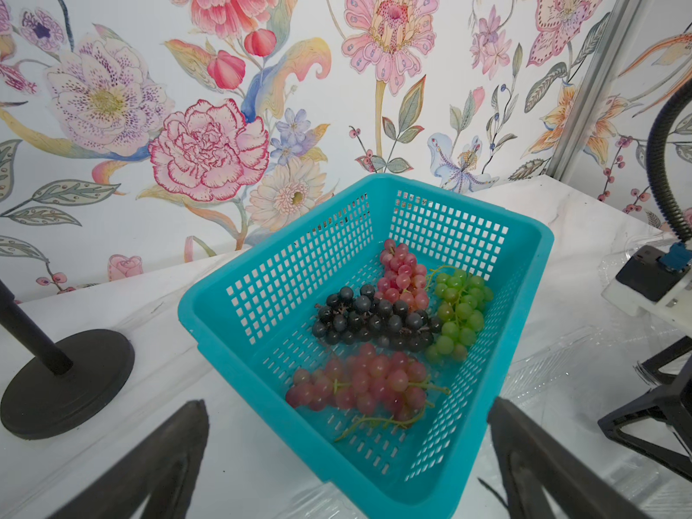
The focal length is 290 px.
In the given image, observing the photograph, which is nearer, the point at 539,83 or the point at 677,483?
the point at 677,483

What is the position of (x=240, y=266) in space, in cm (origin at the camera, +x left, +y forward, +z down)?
(10.8, 30.0, 0.6)

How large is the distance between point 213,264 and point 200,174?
0.130m

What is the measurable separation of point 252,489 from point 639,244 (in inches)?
26.00

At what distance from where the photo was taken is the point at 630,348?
343 mm

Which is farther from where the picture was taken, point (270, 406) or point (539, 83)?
point (539, 83)

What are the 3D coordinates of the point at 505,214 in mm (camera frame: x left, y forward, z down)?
(-196, 354, -52)

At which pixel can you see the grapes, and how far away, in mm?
(387,323), 336 mm

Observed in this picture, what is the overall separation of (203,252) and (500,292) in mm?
447

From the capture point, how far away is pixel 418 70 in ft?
1.474

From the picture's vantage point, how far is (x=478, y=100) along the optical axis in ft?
1.718

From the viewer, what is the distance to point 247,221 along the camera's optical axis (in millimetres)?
478

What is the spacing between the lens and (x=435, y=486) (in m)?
0.161

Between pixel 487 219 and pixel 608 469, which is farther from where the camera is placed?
pixel 487 219

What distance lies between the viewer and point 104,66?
1.035 feet

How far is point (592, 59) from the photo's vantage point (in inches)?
22.56

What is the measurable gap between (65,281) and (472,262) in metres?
0.582

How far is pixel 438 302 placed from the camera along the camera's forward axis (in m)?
0.382

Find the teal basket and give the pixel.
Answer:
[297, 269]
